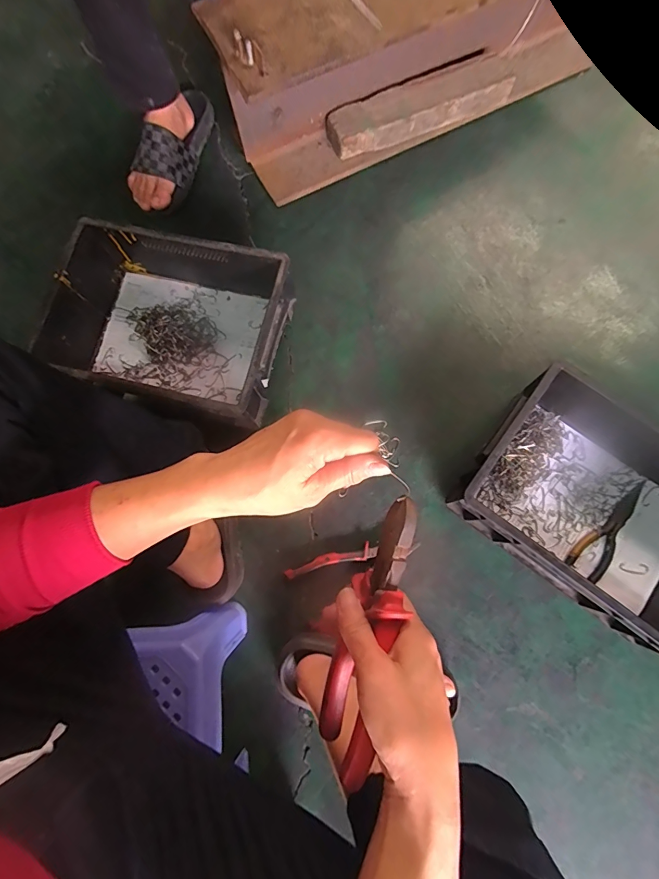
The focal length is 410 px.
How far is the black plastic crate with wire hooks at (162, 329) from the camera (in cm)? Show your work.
Edge pixels: (49, 297), (275, 356)
True size ≈ 36.6 cm
Size in the image = √((275 − 49)² + (356 − 297)²) = 234 px
Distance = focal length × true size ÷ size in the image = 410 × 36.6 ÷ 234 = 64.1 cm
